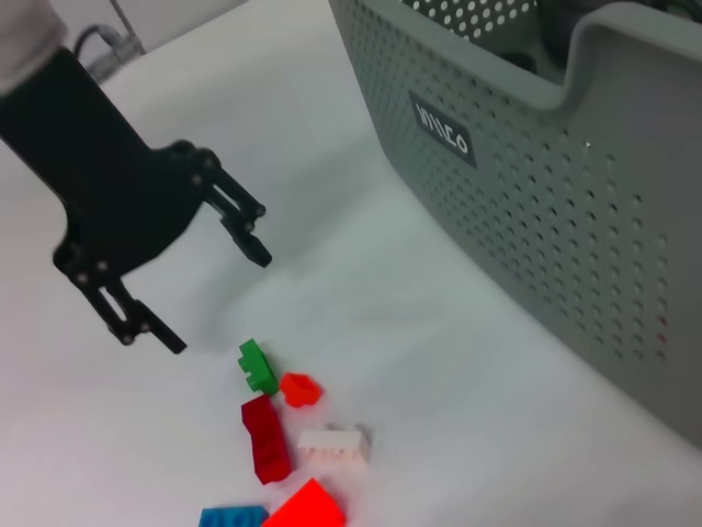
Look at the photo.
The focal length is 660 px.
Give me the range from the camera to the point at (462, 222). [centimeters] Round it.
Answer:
34 centimeters.
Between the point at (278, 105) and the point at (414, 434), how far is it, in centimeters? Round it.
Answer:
35 centimeters.
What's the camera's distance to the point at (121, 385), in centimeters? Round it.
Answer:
40 centimeters.
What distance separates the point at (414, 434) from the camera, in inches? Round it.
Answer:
12 inches.
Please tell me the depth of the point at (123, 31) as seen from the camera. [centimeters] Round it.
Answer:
72 centimeters.
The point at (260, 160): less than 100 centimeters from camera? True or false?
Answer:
True.
